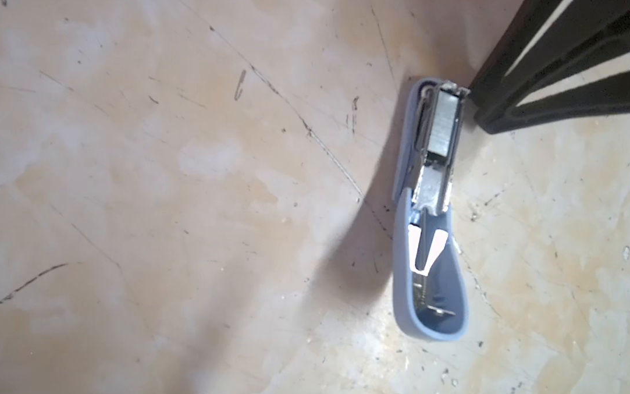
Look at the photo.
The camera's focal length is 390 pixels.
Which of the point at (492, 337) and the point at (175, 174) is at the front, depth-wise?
point at (175, 174)
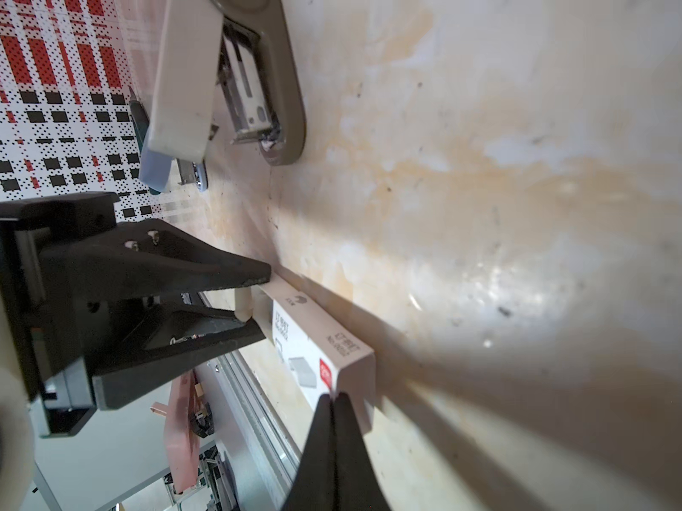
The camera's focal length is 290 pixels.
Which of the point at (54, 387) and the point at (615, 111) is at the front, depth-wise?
point at (615, 111)
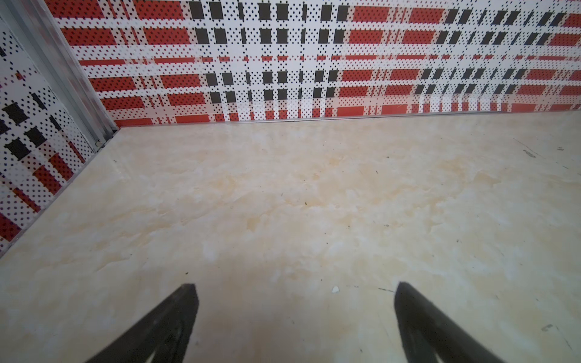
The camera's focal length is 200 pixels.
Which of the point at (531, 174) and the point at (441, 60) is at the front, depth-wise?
point at (531, 174)
